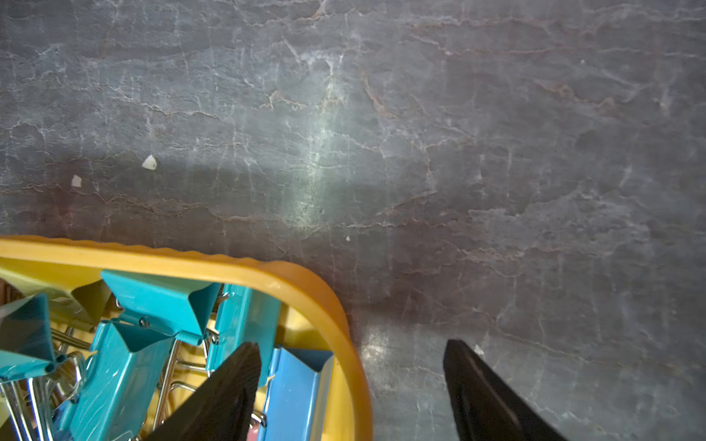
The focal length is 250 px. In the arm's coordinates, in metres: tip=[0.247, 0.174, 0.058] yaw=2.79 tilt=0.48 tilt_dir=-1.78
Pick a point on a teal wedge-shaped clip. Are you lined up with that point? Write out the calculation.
Teal wedge-shaped clip: pixel (167, 305)
Where the gripper would land: (350, 358)
Gap right in the picture ~ -0.090 m
Gap up in the picture ~ 0.011 m
Picture right, in the arm's axes = (cos(yaw), sin(yaw)) = (cos(2.79), sin(2.79)) = (-0.939, 0.344)
Picture up, in the arm's axes = (-sin(yaw), cos(yaw)) = (-0.344, -0.939)
Move = gap right * picture right + gap up * picture up = -0.090 * (-0.939, 0.344) + 0.011 * (-0.344, -0.939) = (0.081, -0.041) m
Target = tip + move = (0.247, 0.174) + (0.081, -0.041) = (0.328, 0.133) m
Length of the move = sqrt(0.081**2 + (-0.041)**2) = 0.091 m
Lined up (within 0.02 m)? 0.091 >= 0.02, so no
